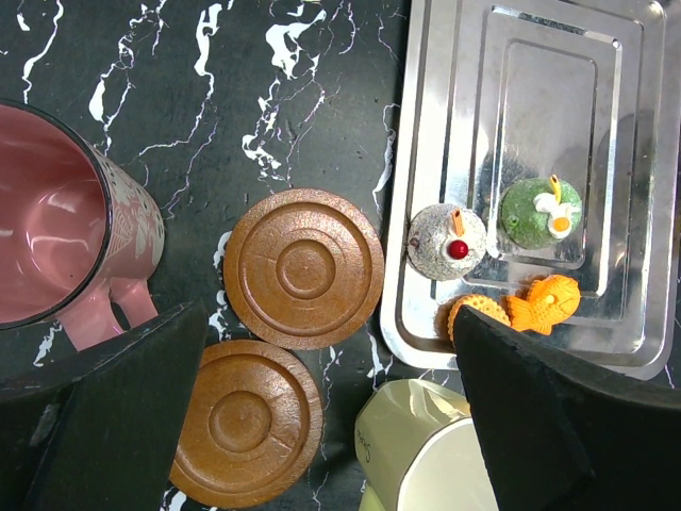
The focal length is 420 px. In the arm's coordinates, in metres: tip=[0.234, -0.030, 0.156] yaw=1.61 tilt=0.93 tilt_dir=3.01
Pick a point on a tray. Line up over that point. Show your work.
Tray: pixel (524, 89)
Spot straight below the gripper: (285, 295)
Offset right in the image ~ 0.190 m
Offset up in the image ~ 0.163 m
Image right, in the arm's axes = (cos(yaw), sin(yaw)) = (cos(1.61), sin(1.61)) = (-0.039, 0.999)
Image up, in the arm's axes = (-sin(yaw), cos(yaw)) = (-0.999, -0.039)
Move = offset right * image right + offset up * image up = 0.190 * (-0.039, 0.999) + 0.163 * (-0.999, -0.039) = (-0.170, 0.183) m
Goal = tip + move = (0.234, -0.030) + (-0.170, 0.183) = (0.064, 0.153) m
Length of the move = sqrt((-0.170)**2 + 0.183**2) = 0.250 m
Lined up to begin with (within 0.02 m)? 0.250 >= 0.02, so no
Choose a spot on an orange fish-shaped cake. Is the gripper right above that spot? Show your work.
Orange fish-shaped cake: pixel (554, 297)
Spot straight below the gripper: (285, 295)
Offset right in the image ~ 0.200 m
Offset up in the image ~ -0.003 m
Image right, in the arm's axes = (cos(yaw), sin(yaw)) = (cos(1.61), sin(1.61)) = (-0.039, 0.999)
Image up, in the arm's axes = (-sin(yaw), cos(yaw)) = (-0.999, -0.039)
Move = offset right * image right + offset up * image up = 0.200 * (-0.039, 0.999) + (-0.003) * (-0.999, -0.039) = (-0.005, 0.200) m
Goal = tip + move = (0.234, -0.030) + (-0.005, 0.200) = (0.229, 0.170) m
Length of the move = sqrt((-0.005)**2 + 0.200**2) = 0.200 m
Lined up (within 0.02 m)? 0.200 >= 0.02, so no
